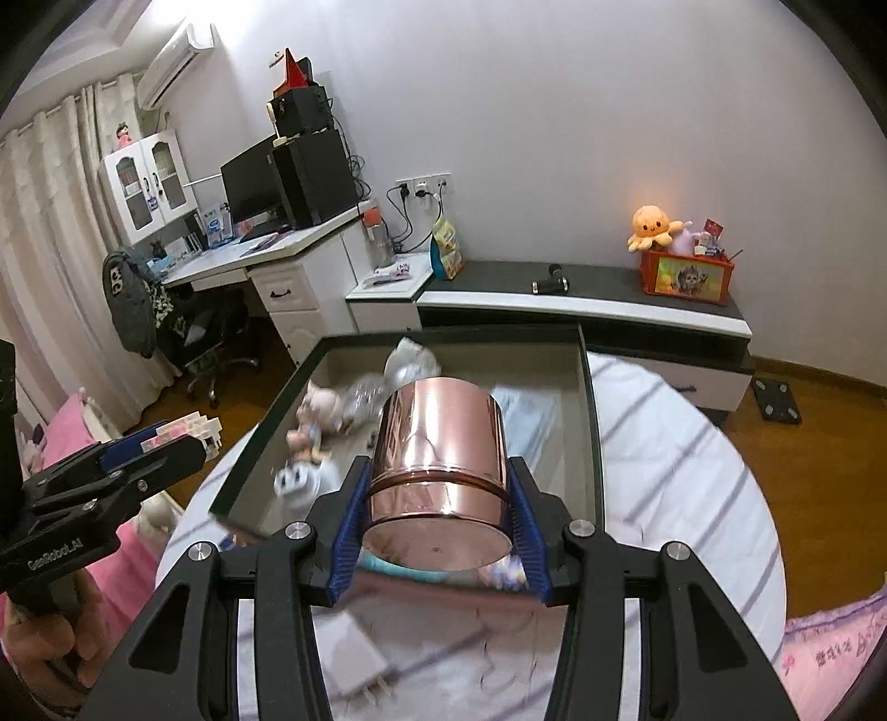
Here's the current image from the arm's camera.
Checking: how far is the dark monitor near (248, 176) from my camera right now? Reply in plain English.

From the lens, the dark monitor near (248, 176) is about 1269 mm away.

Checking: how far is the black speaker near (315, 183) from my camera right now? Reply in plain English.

From the lens, the black speaker near (315, 183) is about 1086 mm away.

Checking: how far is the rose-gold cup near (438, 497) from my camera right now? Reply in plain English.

From the lens, the rose-gold cup near (438, 497) is about 81 mm away.

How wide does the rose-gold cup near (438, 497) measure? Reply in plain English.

A grasp on the rose-gold cup near (438, 497) requires a jaw opening of about 38 mm.

